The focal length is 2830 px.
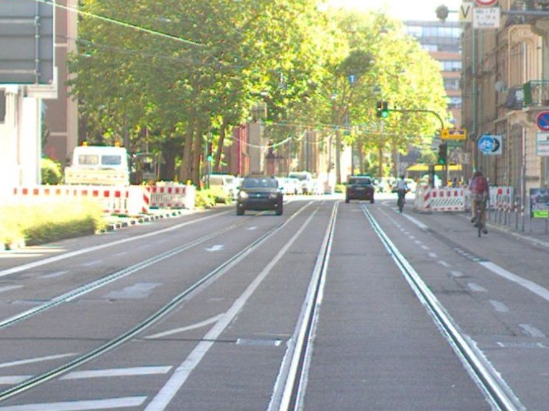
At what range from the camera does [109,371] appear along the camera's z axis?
2033cm

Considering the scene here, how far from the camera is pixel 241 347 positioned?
23.6 m

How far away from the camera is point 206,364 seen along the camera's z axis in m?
21.5

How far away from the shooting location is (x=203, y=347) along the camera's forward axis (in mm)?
23534

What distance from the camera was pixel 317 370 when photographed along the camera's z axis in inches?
825

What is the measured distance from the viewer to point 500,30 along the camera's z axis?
58169 mm
